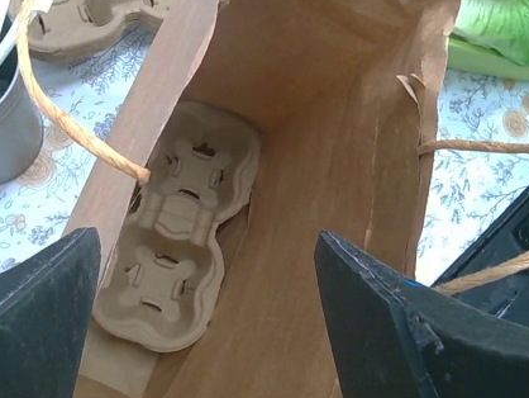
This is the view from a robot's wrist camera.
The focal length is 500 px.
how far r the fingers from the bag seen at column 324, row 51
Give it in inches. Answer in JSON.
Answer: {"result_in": 7.9}
